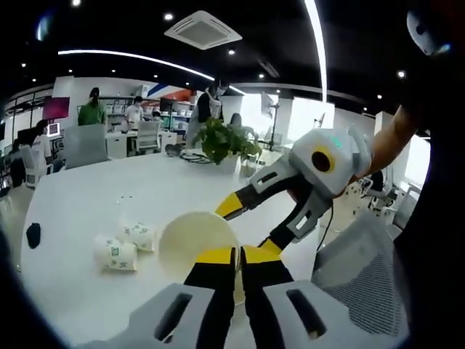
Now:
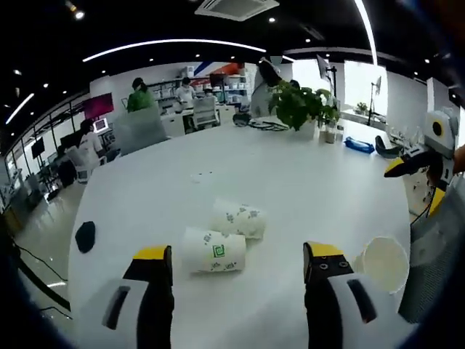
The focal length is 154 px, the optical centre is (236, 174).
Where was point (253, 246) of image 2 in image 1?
[148, 256]
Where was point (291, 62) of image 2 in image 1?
[242, 95]
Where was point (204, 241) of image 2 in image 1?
[107, 243]
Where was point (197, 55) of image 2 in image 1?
[155, 76]
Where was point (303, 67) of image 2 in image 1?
[251, 101]
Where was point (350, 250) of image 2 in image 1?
hidden
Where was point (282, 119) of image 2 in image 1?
[206, 153]
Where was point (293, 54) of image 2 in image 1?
[244, 88]
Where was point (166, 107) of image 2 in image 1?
[115, 125]
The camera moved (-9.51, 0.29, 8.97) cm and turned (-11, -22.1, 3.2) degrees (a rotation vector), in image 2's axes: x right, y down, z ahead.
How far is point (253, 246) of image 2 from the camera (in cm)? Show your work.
Same point in image 1: (148, 256)
Lens distortion: too large to triangulate
Depth by eye ≈ 24.4 cm
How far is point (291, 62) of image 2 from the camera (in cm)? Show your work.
Same point in image 1: (242, 95)
Lens distortion: too large to triangulate
Depth by eye ≈ 469.4 cm
